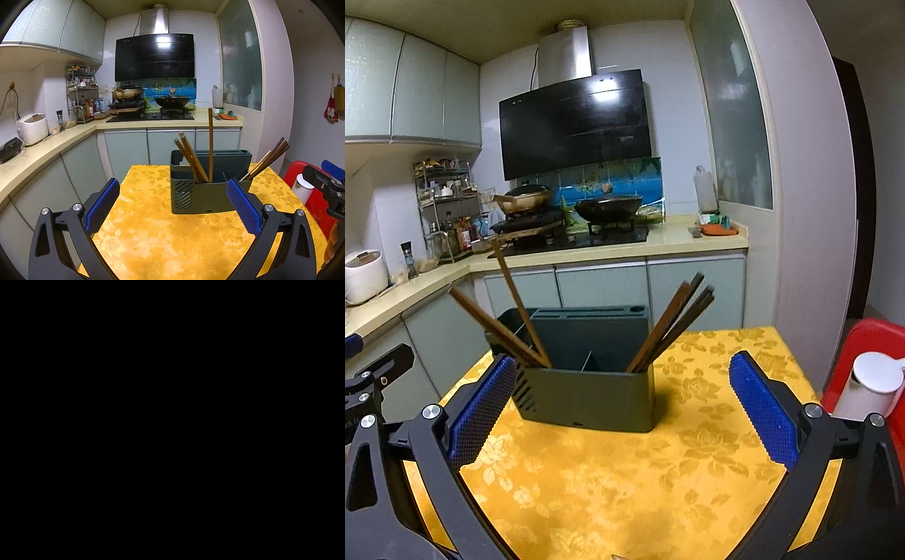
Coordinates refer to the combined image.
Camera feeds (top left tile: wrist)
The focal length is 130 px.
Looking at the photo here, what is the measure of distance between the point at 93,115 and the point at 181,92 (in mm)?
976

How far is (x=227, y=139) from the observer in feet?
3.299

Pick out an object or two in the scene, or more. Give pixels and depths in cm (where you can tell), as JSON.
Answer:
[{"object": "kitchen counter", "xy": [49, 144]}, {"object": "rice cooker", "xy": [33, 128]}, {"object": "dark green utensil holder", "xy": [202, 194], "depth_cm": 29.6}, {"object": "red chair", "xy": [318, 208]}, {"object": "yellow floral tablecloth", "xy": [163, 237], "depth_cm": 25.8}]

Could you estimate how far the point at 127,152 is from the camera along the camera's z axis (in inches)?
40.78

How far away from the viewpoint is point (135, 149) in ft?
3.382

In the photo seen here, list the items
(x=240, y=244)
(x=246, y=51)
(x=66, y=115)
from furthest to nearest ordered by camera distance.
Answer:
1. (x=66, y=115)
2. (x=246, y=51)
3. (x=240, y=244)

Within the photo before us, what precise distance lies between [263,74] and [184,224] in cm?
87.4

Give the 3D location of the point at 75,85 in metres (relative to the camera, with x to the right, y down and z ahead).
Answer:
(-0.893, -0.530, 0.905)

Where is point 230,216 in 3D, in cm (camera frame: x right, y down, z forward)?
(16.4, 20.5, 30.4)

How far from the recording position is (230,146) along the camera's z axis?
102.6 centimetres

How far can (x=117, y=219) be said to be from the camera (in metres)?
0.299

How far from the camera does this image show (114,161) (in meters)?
1.070

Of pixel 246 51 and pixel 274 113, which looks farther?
pixel 246 51

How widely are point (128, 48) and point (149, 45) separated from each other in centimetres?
22.7

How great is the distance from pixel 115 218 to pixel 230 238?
1.004 feet

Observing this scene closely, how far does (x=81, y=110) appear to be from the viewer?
0.998m

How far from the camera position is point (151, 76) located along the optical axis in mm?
1223

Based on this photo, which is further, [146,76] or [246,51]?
[146,76]
